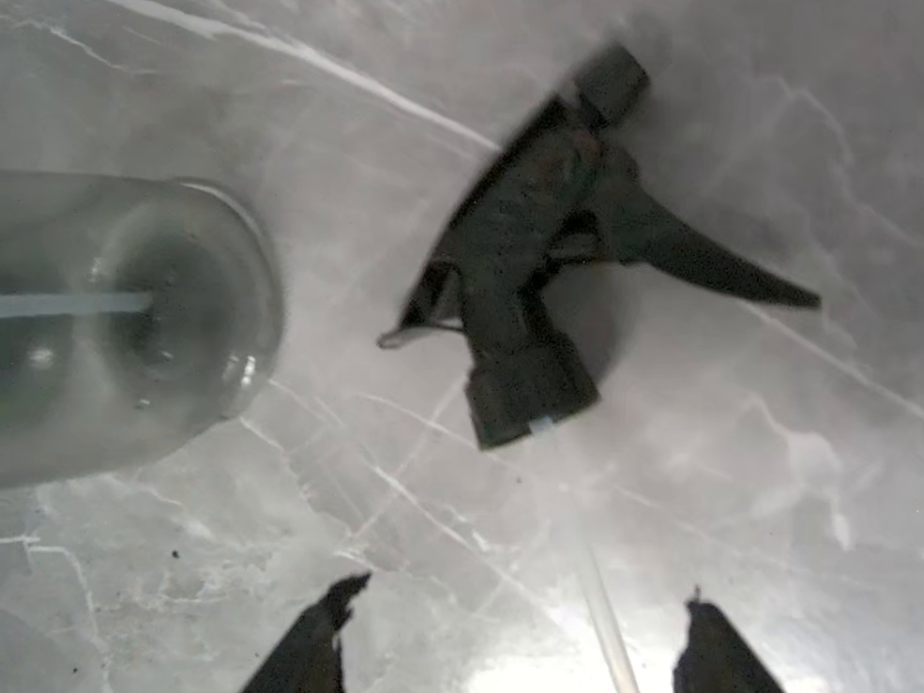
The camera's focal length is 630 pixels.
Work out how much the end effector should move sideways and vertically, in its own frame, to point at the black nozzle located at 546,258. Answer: 0.5 inches right and 1.0 inches up
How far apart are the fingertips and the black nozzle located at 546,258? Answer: 3.2 inches
